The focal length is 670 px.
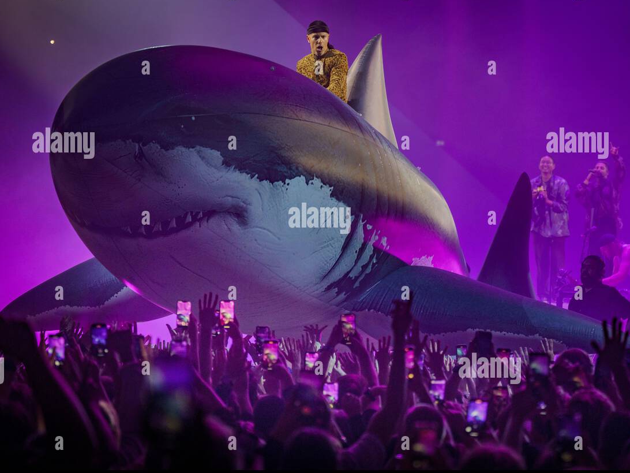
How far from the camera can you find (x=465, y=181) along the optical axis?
458 inches

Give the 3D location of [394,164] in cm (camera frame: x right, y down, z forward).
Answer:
(69, -63, 583)

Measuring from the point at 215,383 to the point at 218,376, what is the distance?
0.43 feet

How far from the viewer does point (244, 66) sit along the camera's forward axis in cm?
481

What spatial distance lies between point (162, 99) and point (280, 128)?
824mm

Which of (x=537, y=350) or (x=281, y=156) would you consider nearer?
(x=281, y=156)

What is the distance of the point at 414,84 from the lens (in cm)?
1190

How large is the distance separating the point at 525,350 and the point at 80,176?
3.92 metres

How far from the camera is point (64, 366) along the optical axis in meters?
3.41

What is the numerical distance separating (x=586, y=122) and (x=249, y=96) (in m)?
8.81

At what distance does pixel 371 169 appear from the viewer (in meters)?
5.35

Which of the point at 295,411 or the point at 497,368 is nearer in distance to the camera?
the point at 295,411

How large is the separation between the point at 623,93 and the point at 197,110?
9436mm

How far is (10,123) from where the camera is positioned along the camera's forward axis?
985cm

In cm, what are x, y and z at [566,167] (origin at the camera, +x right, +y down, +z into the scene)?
(433, -119, 1155)

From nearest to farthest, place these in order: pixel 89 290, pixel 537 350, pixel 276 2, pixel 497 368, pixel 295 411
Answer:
1. pixel 295 411
2. pixel 497 368
3. pixel 537 350
4. pixel 89 290
5. pixel 276 2

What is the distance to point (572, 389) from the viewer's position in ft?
11.0

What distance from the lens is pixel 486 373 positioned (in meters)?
4.08

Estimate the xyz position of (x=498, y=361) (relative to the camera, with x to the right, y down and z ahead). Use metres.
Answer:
(1.15, 0.79, 4.21)

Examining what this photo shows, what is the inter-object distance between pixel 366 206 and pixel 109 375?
2317 mm

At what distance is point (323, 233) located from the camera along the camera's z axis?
4.99m

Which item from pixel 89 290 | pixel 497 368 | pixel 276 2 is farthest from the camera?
pixel 276 2
